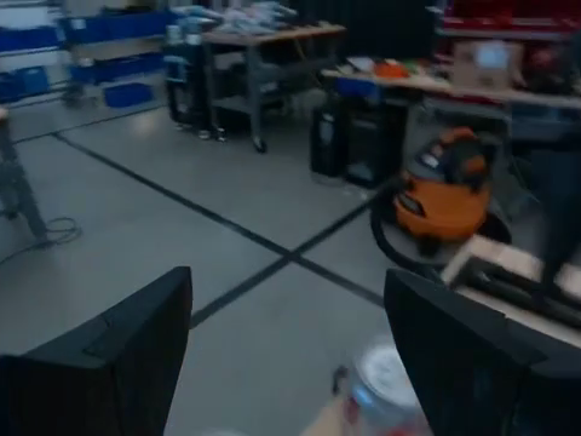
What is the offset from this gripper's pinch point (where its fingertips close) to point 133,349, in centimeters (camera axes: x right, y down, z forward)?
(-2.9, 0.2, -4.6)

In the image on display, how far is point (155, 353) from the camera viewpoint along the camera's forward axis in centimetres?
7.4

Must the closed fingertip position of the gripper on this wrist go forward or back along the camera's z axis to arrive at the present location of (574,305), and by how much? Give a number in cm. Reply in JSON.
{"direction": "forward", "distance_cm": 56.8}

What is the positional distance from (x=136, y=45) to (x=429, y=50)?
3459 millimetres

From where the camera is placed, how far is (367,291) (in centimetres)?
199.8

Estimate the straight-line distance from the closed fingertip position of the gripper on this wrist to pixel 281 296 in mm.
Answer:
1872

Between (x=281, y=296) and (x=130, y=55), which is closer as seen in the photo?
(x=281, y=296)

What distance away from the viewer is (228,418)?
135.5 centimetres

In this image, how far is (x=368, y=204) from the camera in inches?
112.06

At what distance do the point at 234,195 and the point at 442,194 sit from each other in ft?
4.81

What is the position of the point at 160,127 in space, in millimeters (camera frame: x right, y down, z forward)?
(-1512, -1043, 4448)

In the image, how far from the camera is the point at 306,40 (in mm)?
3730

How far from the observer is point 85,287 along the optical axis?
6.498ft

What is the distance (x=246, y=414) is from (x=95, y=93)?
4.63 metres

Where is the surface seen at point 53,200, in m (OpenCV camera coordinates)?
(-1.798, -0.133, 2.841)

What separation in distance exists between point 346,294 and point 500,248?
1.19 metres

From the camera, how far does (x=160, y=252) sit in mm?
2287

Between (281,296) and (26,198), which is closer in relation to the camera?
(281,296)

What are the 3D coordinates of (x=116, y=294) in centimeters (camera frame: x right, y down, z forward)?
(-88.6, 39.2, 193.1)

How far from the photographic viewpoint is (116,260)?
219.9 cm

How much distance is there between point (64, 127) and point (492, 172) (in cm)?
445.1

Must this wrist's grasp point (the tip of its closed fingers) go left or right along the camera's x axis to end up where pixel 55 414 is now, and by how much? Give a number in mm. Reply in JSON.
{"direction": "left", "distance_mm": 30}

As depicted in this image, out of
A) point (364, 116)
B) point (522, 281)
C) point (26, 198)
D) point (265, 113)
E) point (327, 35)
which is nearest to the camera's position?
point (522, 281)

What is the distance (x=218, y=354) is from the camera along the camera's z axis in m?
1.60

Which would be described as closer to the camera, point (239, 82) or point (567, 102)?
point (567, 102)

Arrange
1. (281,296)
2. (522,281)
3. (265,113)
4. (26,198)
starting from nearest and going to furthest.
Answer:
(522,281) → (281,296) → (26,198) → (265,113)

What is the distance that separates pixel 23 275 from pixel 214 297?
110.1 centimetres
